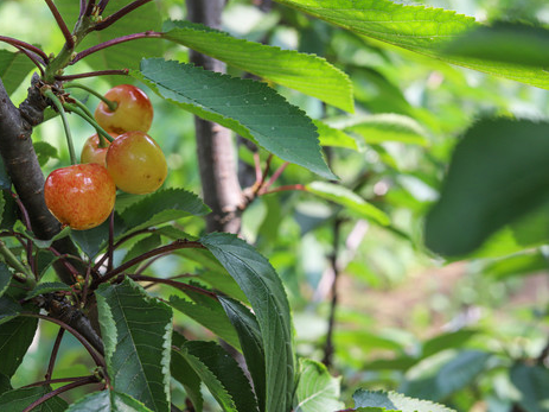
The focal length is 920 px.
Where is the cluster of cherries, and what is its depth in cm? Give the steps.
Position in the image: (109, 163)
Edge pixels: (65, 224), (149, 101)
Size in the image = sqrt((149 - 65)^2 + (224 - 101)^2) = 149 px
Real size: about 4.8 cm
Depth = focal length * real size / size in the image = 920 * 4.8 / 149 = 29.6 cm
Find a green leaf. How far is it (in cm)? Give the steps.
Position in the image: (240, 109)
Edge pixels: (142, 62), (332, 173)
Size in the image = sqrt((332 - 142)^2 + (173 - 62)^2) = 220 px
Real size: about 6.5 cm
Depth = focal length * real size / size in the image = 920 * 6.5 / 220 = 27.2 cm
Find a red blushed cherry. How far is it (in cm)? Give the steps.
Position in the image: (80, 195)
Edge pixels: (44, 192), (114, 197)
Size in the image = sqrt((114 - 44)^2 + (197 - 192)^2) = 70 px
Real size: about 2.2 cm
Depth = focal length * real size / size in the image = 920 * 2.2 / 70 = 28.9 cm
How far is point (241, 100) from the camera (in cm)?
27.2
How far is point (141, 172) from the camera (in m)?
0.29
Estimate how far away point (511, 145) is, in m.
0.17
